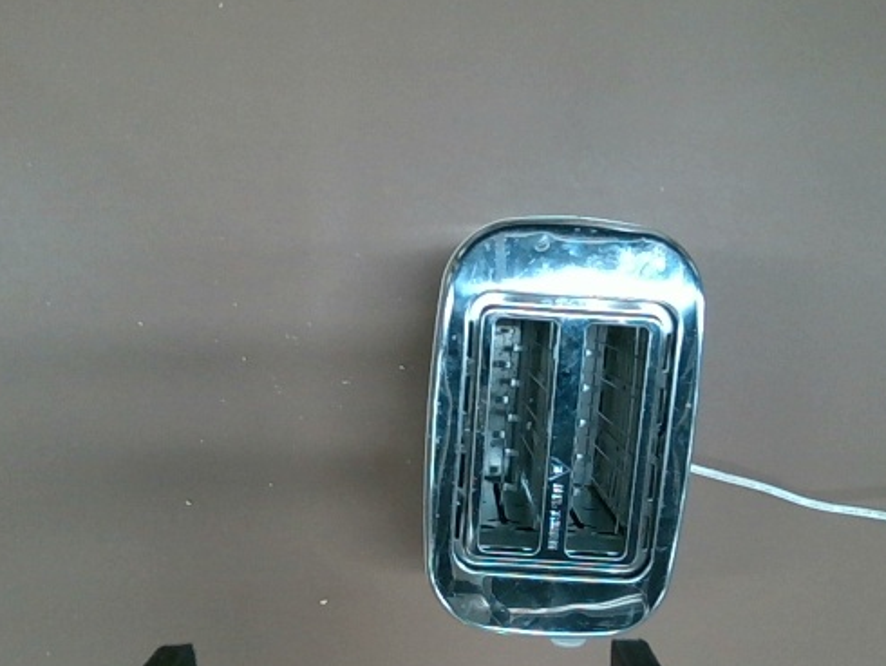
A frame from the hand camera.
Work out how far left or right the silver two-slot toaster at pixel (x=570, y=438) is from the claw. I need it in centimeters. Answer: 8.3 cm right
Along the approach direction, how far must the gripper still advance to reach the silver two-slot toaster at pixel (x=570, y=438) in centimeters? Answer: 24.8 cm
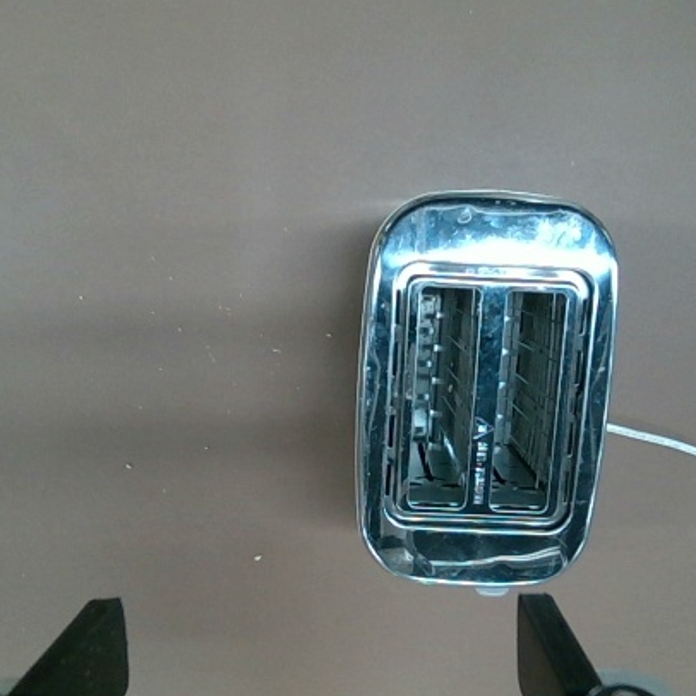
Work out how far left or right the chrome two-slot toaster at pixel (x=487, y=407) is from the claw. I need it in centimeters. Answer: 8.8 cm right
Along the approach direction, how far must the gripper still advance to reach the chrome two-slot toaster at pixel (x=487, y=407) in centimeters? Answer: 24.8 cm
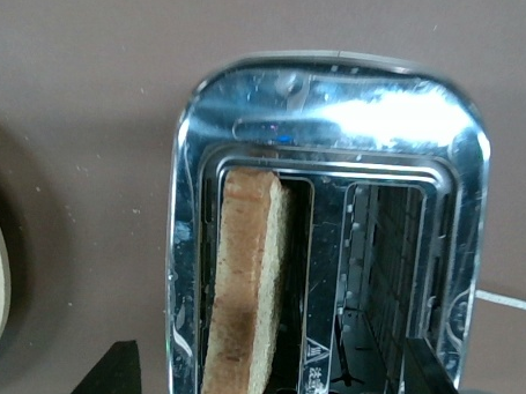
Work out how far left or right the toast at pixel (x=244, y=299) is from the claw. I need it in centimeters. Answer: 1.2 cm left
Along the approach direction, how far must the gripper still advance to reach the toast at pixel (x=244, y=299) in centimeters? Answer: 1.5 cm
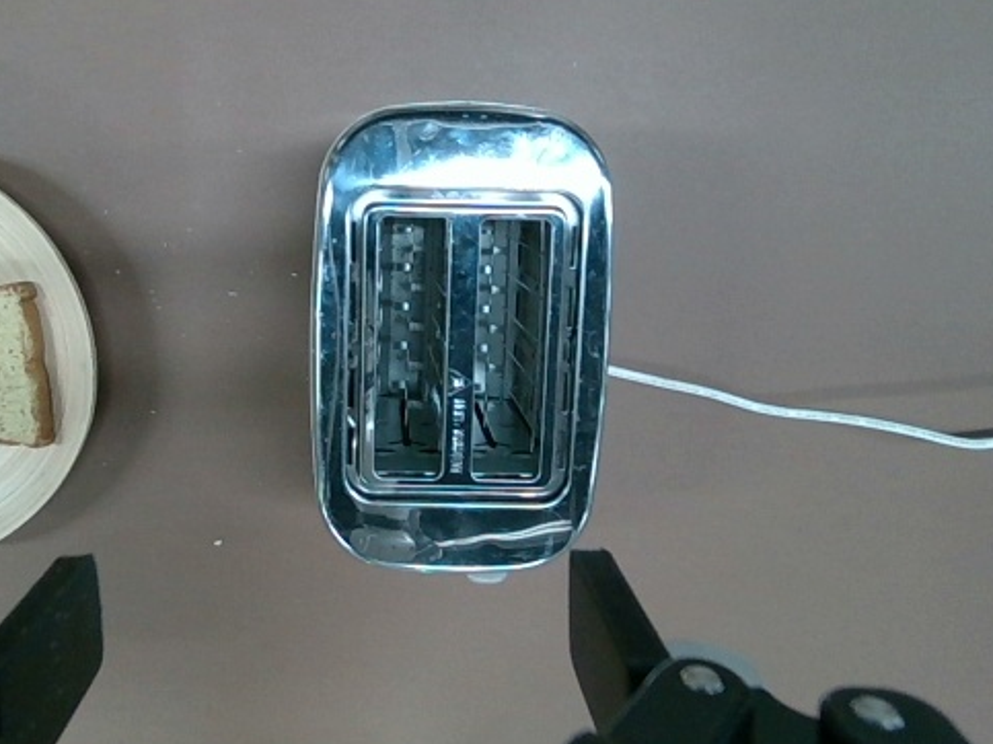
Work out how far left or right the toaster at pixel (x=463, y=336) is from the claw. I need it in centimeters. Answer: 5.3 cm right
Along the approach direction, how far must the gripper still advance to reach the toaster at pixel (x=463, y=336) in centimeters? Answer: 25.1 cm
